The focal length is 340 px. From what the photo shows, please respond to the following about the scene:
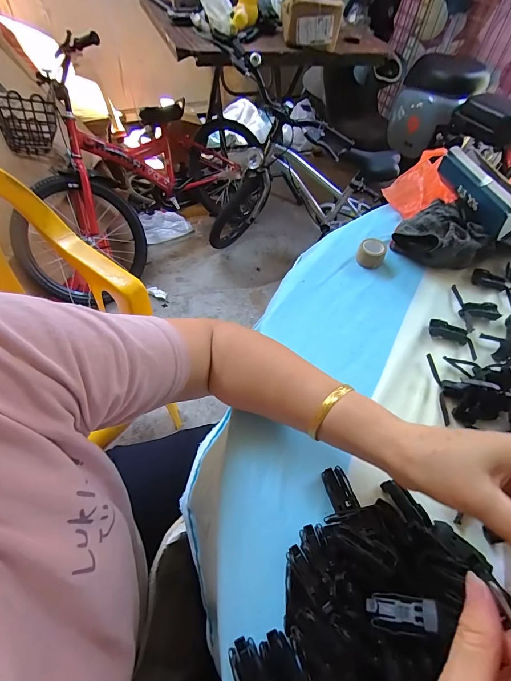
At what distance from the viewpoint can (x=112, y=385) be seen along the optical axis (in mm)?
238

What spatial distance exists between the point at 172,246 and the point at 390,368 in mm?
1622

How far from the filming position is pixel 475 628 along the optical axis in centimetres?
17.2

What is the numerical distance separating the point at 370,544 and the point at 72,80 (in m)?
2.416

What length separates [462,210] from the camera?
500 mm

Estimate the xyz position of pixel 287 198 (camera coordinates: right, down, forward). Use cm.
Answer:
(19.9, -89.5, 212.7)

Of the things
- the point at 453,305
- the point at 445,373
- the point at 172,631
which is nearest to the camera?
the point at 445,373

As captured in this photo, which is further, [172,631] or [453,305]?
[172,631]

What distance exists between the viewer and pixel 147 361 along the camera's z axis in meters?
0.267

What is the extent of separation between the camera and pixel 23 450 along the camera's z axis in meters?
0.186

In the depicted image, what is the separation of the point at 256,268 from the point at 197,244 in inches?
15.03

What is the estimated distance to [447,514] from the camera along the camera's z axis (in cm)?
30.2

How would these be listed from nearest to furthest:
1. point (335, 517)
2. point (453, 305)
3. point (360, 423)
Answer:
point (360, 423) → point (335, 517) → point (453, 305)

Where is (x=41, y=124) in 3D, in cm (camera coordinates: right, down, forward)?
(-79.3, -80.4, 125.6)

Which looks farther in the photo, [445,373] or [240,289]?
[240,289]

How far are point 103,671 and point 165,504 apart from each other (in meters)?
0.374

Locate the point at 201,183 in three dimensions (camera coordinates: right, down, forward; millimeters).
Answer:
(-282, -814, 1753)

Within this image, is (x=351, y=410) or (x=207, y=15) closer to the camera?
(x=351, y=410)

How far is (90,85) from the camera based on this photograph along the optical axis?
5.984 ft

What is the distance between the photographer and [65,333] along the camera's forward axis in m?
0.217

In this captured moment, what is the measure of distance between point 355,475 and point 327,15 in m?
1.653

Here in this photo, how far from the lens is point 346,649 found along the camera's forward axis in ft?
0.729

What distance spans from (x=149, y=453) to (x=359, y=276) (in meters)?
0.460
